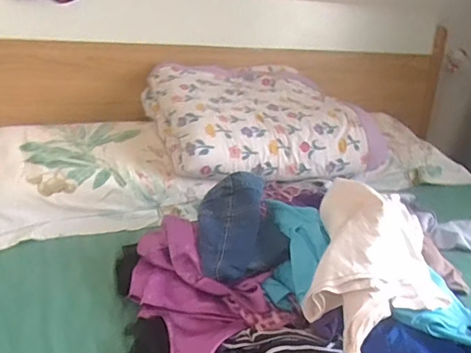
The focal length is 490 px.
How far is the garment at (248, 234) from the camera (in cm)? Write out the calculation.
Edge pixels: (238, 171), (238, 283)
Actual size ≈ 19.4 cm
Size in the image = 283 − 171 = 112 px
Depth = focal length × actual size ÷ size in the image = 490 × 19.4 ÷ 112 = 84.9 cm
